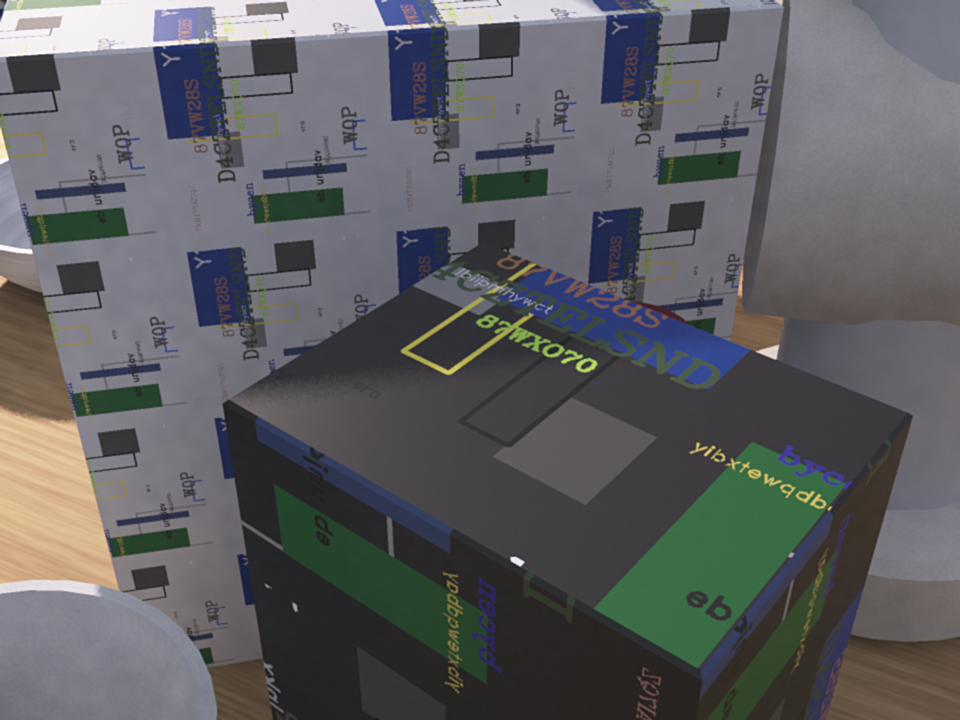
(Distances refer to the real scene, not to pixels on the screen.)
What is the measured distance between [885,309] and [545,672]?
192 millimetres

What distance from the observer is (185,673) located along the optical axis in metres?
0.236

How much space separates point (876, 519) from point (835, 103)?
134 millimetres

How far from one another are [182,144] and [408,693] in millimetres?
132

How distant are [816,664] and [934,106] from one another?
0.155m

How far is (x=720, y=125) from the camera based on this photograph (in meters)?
0.281

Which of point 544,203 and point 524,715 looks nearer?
point 524,715

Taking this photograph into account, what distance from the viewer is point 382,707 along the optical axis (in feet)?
0.677

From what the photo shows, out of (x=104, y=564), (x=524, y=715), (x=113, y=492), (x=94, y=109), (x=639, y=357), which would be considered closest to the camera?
(x=524, y=715)

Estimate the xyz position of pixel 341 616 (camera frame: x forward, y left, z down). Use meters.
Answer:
(0.200, 0.024, 0.045)

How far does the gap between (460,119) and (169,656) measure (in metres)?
0.136

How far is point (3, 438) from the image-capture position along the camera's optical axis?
1.454ft

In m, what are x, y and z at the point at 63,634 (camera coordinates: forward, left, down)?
(0.254, 0.093, 0.061)

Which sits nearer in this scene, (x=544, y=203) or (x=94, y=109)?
(x=94, y=109)

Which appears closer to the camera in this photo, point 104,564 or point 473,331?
point 473,331

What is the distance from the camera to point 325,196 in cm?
26.9

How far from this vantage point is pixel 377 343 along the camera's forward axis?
206 mm

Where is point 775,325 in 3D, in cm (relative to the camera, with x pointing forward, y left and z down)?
(51.0, -13.2, -1.5)

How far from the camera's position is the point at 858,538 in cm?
19.2

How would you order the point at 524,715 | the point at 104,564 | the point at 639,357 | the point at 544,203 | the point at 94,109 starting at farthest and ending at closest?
1. the point at 104,564
2. the point at 544,203
3. the point at 94,109
4. the point at 639,357
5. the point at 524,715

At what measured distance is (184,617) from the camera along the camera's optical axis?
1.108 ft

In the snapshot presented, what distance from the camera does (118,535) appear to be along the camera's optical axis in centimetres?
31.5

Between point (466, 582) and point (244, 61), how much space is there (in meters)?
0.134
